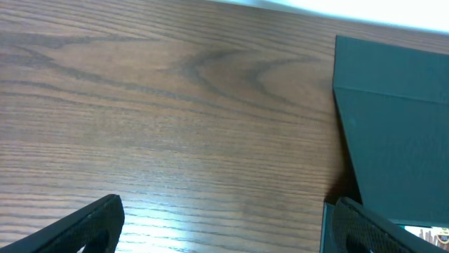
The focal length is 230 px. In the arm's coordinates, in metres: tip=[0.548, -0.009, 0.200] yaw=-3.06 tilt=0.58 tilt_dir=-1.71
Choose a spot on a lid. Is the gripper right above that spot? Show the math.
Lid: at (391, 78)
Spot straight below the gripper: (203, 168)
Error right in the picture ≈ 0.281 m
Error up in the picture ≈ 0.134 m
Picture right, in the arm's axes = (cos(yaw), sin(yaw)) = (cos(-3.06), sin(-3.06)) = (-0.997, -0.082)
Picture up, in the arm's axes = (-sin(yaw), cos(yaw)) = (0.082, -0.997)
Move = error right × picture right + error up × picture up = 0.281 × (-0.997, -0.082) + 0.134 × (0.082, -0.997) = (-0.269, -0.157) m
New position = tip + move = (0.548, -0.009) + (-0.269, -0.157) = (0.279, -0.166) m
Length of the move = √((-0.269)² + (-0.157)²) = 0.311 m
Lined up (within 0.02 m)? 0.311 ≥ 0.02, so no
